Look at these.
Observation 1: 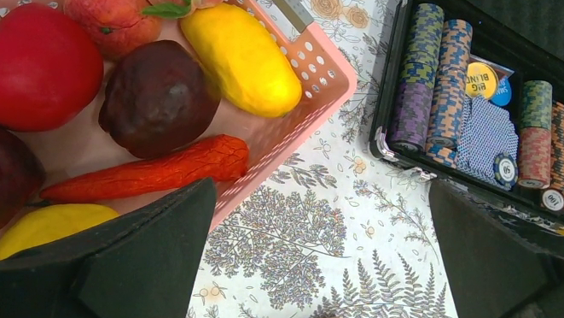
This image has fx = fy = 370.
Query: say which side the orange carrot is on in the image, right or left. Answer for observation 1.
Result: left
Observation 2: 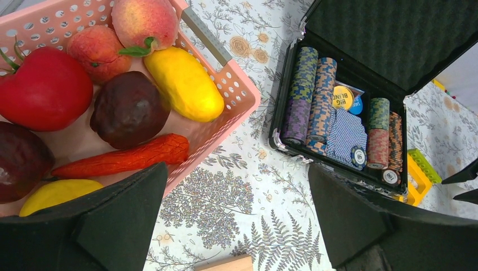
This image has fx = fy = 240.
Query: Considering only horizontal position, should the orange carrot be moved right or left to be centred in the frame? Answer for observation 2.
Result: right
